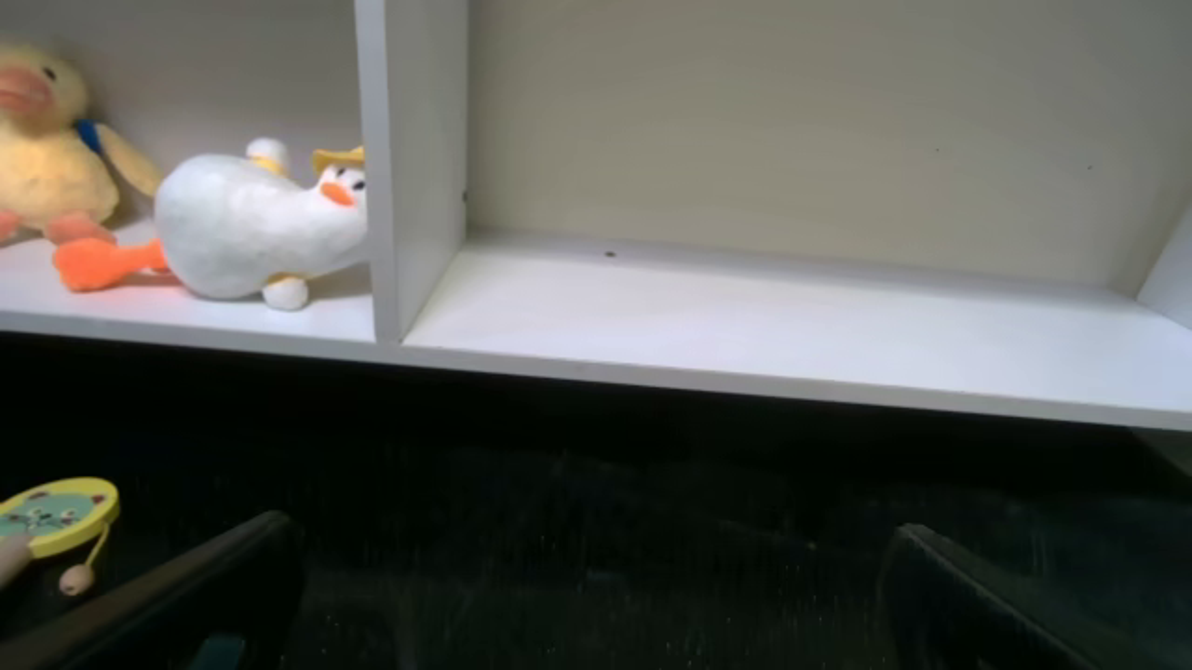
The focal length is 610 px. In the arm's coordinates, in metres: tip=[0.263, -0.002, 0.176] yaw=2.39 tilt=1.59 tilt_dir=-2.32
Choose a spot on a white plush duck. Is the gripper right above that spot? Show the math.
White plush duck: at (257, 233)
Where the gripper would land: below the image
Gap right in the image ≈ -0.168 m
Gap up in the image ≈ 0.215 m
Image right, in the arm's axes = (cos(yaw), sin(yaw)) = (cos(2.39), sin(2.39)) = (-0.731, 0.683)
Image up, in the arm's axes = (-sin(yaw), cos(yaw)) = (-0.683, -0.731)
Move = gap right × image right + gap up × image up = -0.168 × (-0.731, 0.683) + 0.215 × (-0.683, -0.731) = (-0.024, -0.272) m
Target = tip + move = (0.263, -0.002) + (-0.024, -0.272) = (0.239, -0.274) m
Length of the move = √((-0.024)² + (-0.272)²) = 0.273 m
Lined up (within 0.02 m)? 0.273 ≥ 0.02, so no
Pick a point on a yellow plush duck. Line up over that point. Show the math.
Yellow plush duck: at (60, 196)
Where the gripper would land: below the image
Gap right in the image ≈ -0.321 m
Gap up in the image ≈ 0.280 m
Image right, in the arm's axes = (cos(yaw), sin(yaw)) = (cos(2.39), sin(2.39)) = (-0.731, 0.683)
Image up, in the arm's axes = (-sin(yaw), cos(yaw)) = (-0.683, -0.731)
Move = gap right × image right + gap up × image up = -0.321 × (-0.731, 0.683) + 0.280 × (-0.683, -0.731) = (0.043, -0.424) m
Target = tip + move = (0.263, -0.002) + (0.043, -0.424) = (0.306, -0.426) m
Length of the move = √(0.043² + (-0.424)²) = 0.426 m
Lined up to begin with (within 0.02 m)? 0.426 ≥ 0.02, so no
